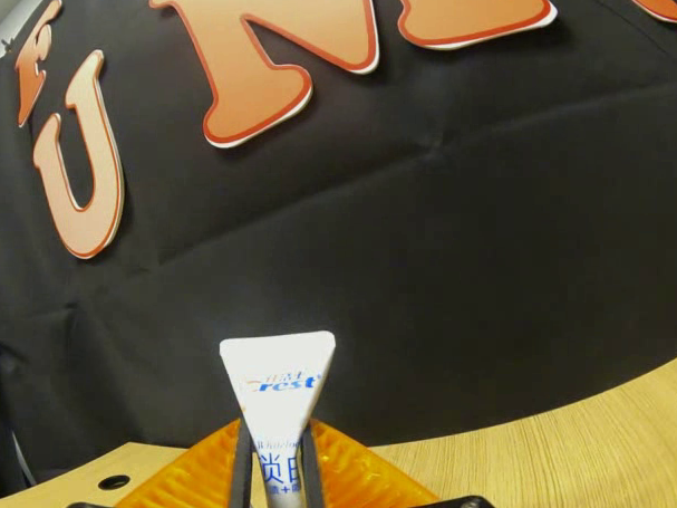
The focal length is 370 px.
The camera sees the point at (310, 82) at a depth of 28.1 centimeters.
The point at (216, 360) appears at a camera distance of 37.6 centimeters.
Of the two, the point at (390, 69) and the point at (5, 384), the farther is the point at (5, 384).
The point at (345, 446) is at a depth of 11.1 centimeters.
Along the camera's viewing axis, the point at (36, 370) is 48.0 centimeters out.
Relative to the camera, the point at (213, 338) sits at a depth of 37.4 centimeters.
